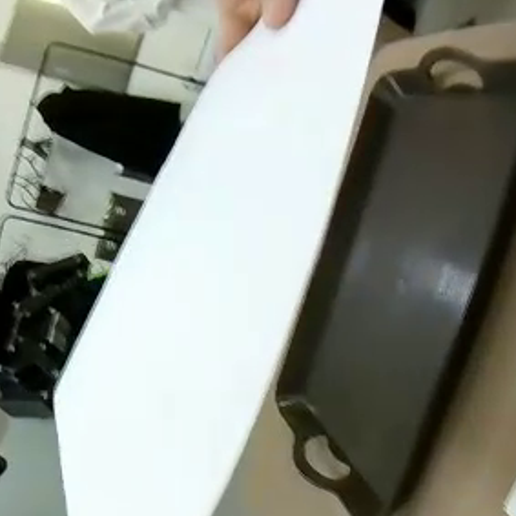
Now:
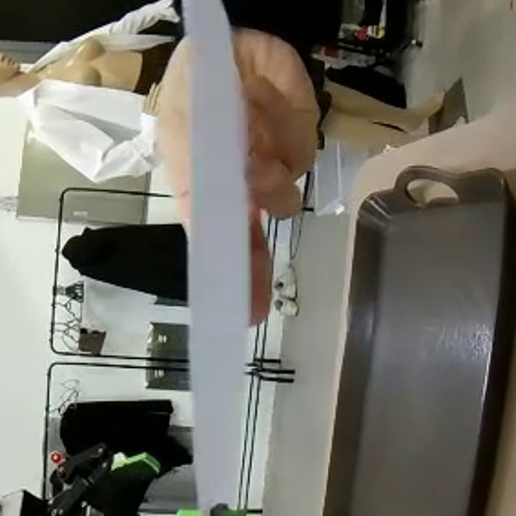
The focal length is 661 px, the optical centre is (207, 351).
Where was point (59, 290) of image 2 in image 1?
[26, 144]
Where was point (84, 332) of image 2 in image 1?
[44, 191]
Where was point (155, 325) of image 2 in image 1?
[115, 196]
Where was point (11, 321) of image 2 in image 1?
out of view
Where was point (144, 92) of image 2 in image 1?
out of view
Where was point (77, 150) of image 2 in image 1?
out of view
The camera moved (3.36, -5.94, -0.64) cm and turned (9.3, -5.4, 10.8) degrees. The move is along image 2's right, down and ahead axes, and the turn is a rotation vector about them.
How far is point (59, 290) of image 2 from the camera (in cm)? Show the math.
Same point in image 1: (26, 144)
Lens distortion: too large to triangulate
Depth ≈ 407.5 cm
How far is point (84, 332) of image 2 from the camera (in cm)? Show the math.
Same point in image 1: (44, 191)
Lens distortion: too large to triangulate
Depth ≈ 412.7 cm
